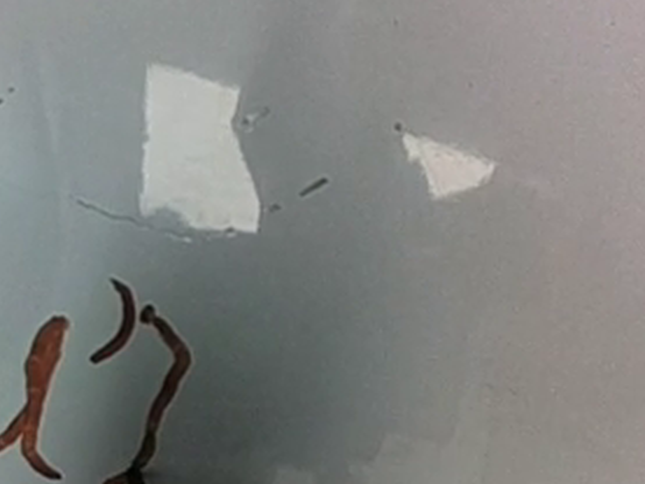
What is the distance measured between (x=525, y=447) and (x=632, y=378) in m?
0.023

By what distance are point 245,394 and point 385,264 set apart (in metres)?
0.032

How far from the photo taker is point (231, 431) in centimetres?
13.5

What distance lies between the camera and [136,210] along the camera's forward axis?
0.128m

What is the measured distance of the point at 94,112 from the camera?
4.90 inches

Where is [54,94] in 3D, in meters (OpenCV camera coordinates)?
(-0.042, -0.025, 0.124)

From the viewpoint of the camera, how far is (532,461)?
0.444 ft

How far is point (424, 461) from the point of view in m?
0.136

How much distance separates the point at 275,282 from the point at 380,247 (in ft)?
0.059

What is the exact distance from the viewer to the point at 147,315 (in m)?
0.131

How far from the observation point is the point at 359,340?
13.2cm

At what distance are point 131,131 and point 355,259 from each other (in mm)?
41

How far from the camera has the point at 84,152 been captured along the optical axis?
12.6 centimetres

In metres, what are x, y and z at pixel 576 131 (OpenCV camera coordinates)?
(0.041, -0.018, 0.125)

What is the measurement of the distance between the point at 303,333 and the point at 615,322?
53 mm

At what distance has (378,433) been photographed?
0.442ft

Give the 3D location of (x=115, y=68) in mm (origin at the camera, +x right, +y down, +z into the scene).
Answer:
(-32, -28, 123)

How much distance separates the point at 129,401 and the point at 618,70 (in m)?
0.099
